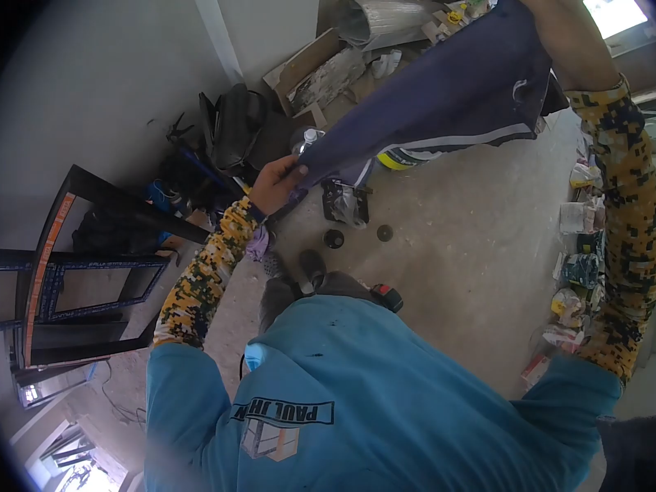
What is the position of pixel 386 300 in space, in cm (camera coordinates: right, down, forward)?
(14.5, 13.7, 60.4)

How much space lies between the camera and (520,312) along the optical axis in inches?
61.92

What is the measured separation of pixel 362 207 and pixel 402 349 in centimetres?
110.6

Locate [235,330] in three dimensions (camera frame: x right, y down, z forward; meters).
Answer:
(-0.569, 0.508, 1.394)

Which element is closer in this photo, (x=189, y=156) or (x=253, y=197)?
(x=253, y=197)

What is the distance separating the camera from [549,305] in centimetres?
157.7

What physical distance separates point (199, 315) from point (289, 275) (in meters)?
1.01

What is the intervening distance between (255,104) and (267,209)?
731mm

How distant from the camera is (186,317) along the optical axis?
0.954 feet

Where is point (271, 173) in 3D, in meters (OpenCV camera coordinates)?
(-0.089, -0.114, 0.376)

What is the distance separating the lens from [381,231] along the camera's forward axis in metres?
1.43

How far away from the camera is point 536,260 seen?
1.56 metres

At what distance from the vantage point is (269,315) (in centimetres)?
63.5

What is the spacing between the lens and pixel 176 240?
1.22m

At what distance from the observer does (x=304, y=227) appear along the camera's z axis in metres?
1.38

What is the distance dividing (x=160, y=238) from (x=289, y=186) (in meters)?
1.09

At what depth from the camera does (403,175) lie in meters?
1.38

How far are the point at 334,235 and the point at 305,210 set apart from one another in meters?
0.30

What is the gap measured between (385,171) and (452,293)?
0.89 metres
